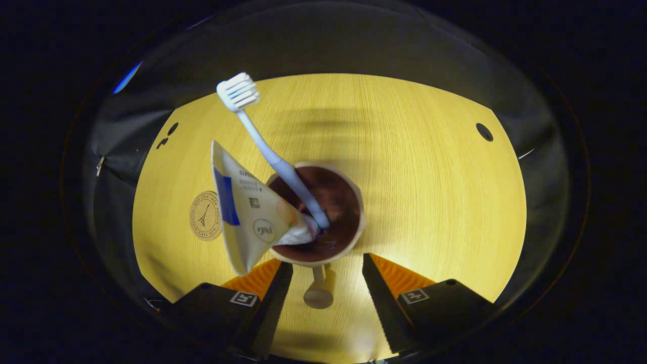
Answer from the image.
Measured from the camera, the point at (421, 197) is 19.1 centimeters away.
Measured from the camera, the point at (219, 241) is 20.0 centimeters away.
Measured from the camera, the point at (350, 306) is 15.7 centimeters away.
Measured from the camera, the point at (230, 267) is 18.6 centimeters away.
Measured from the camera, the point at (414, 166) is 20.4 centimeters away.
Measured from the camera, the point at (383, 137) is 22.2 centimeters away.
